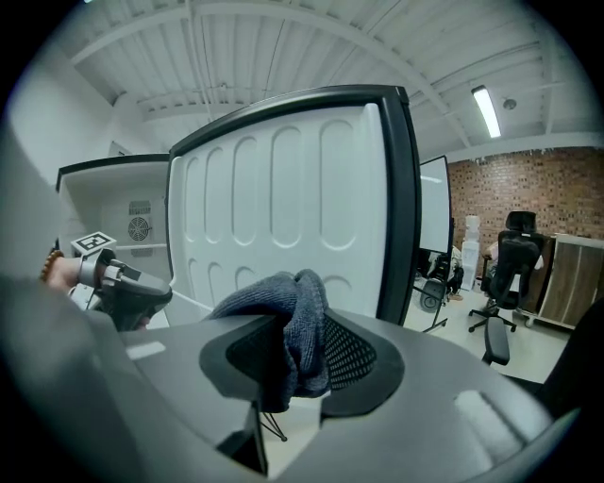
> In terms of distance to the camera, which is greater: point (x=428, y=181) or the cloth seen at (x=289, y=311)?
point (x=428, y=181)
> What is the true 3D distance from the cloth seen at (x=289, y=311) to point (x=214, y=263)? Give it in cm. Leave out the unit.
17.2
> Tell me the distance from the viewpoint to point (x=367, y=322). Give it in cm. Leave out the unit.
7.4
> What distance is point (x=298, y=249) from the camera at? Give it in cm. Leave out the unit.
16.4
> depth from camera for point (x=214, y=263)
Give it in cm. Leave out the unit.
20.0
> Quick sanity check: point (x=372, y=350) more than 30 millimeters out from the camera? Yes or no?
Yes.
